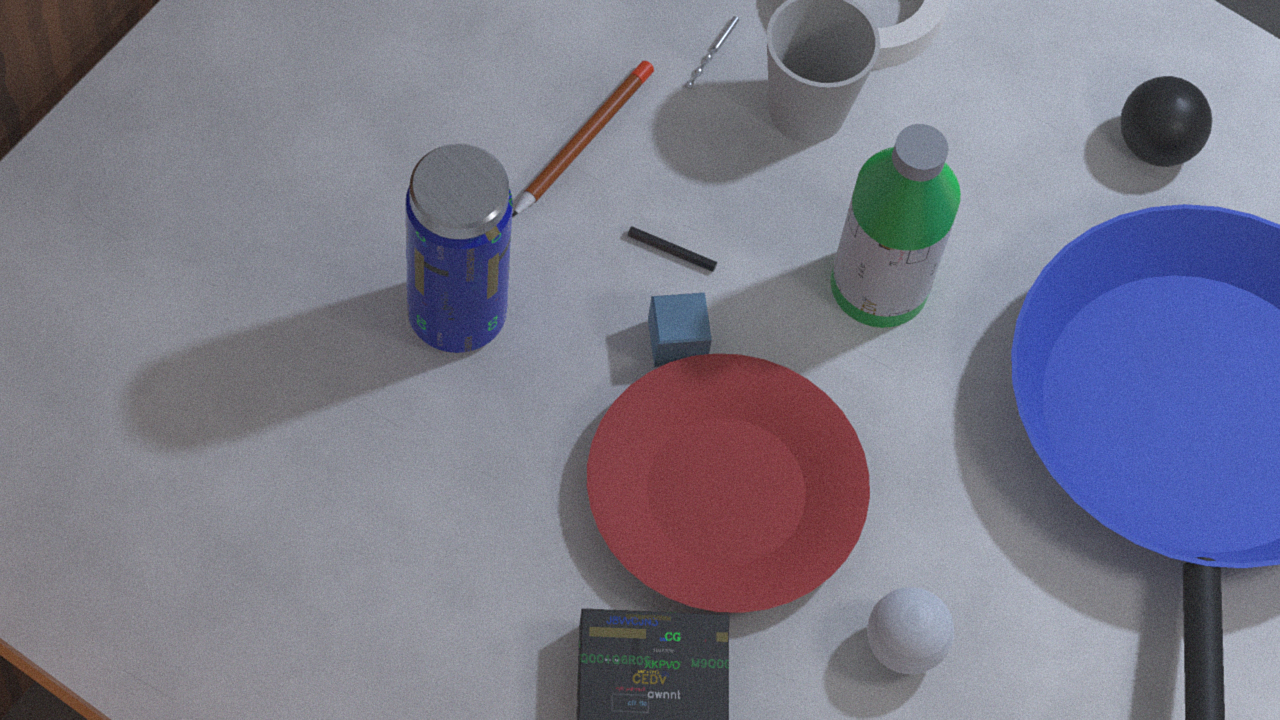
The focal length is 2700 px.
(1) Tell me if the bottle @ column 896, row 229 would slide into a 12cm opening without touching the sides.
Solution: yes
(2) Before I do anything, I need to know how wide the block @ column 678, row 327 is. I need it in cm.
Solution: 4cm
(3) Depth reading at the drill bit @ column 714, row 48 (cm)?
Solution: 172cm
